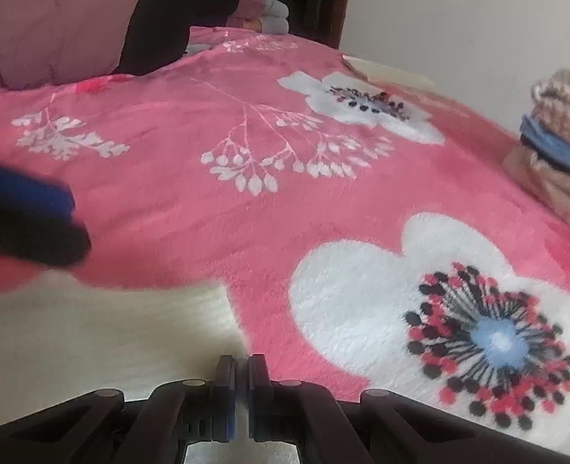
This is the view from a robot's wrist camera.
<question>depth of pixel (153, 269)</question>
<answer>212 mm</answer>
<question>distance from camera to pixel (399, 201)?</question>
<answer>324 mm</answer>
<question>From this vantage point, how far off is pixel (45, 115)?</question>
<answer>363 mm</answer>
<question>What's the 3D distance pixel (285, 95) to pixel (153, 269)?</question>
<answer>349 mm</answer>
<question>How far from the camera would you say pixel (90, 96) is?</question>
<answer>414 mm</answer>
